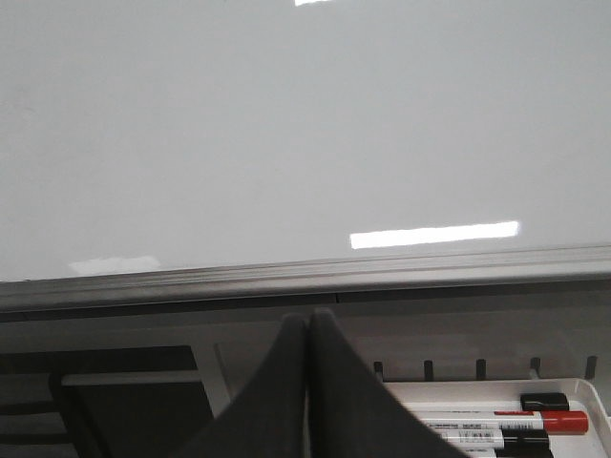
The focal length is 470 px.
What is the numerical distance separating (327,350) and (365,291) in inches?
8.17

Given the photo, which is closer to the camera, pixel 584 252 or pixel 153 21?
pixel 584 252

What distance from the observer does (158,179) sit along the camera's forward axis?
337 millimetres

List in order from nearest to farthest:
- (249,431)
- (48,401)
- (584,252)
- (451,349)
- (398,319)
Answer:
(249,431)
(584,252)
(398,319)
(451,349)
(48,401)

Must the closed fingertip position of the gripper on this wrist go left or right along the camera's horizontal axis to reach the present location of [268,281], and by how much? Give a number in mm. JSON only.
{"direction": "left", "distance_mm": 28}

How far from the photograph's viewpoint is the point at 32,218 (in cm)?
35.7

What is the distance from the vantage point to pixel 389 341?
1.149ft

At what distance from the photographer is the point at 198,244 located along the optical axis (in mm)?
326

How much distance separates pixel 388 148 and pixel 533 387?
22.4 cm

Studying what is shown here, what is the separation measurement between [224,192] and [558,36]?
0.765 feet

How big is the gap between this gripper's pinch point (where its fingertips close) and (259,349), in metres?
0.278

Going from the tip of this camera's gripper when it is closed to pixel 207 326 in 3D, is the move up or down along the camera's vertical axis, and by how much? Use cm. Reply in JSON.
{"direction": "down", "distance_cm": 4.9}

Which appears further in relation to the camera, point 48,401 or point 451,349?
point 48,401

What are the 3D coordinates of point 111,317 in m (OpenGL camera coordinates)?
(-0.148, -0.073, -0.351)

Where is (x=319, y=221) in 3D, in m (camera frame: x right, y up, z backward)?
(0.007, -0.002, -0.309)

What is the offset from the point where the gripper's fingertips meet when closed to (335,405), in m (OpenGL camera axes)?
(0.003, 0.002, 0.043)

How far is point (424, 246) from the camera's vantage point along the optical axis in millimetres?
294

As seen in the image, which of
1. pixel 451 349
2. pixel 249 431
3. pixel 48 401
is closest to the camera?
pixel 249 431

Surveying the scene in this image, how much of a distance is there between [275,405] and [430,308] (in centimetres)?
24.6

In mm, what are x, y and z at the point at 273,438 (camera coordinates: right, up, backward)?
(-5, -30, -65)

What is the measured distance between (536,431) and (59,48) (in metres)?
0.460

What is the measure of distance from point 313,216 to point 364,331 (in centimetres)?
9.5

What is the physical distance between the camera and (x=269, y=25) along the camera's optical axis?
12.96 inches

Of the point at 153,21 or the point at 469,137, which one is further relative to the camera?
the point at 153,21

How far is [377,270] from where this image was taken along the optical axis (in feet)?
0.970

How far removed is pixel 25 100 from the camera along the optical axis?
36.9cm

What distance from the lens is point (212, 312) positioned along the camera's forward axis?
0.331 metres
